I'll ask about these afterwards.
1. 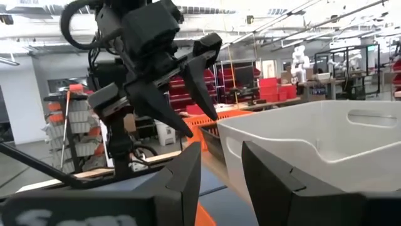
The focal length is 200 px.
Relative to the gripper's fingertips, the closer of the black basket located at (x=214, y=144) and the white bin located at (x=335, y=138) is the black basket.
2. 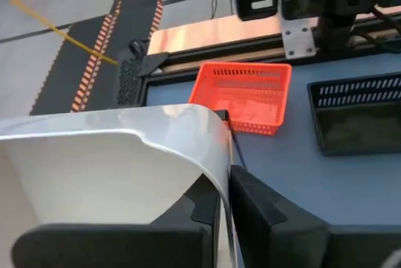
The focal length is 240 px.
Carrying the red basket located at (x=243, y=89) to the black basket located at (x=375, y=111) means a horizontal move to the right in the frame.
